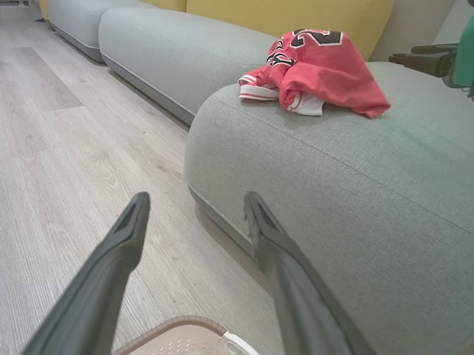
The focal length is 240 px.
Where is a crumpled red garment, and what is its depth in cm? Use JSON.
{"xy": [318, 74], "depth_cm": 37.4}
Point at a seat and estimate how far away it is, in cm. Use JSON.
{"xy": [358, 197], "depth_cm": 32.4}
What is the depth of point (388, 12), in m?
0.951
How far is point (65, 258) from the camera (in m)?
0.532
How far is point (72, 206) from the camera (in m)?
0.652
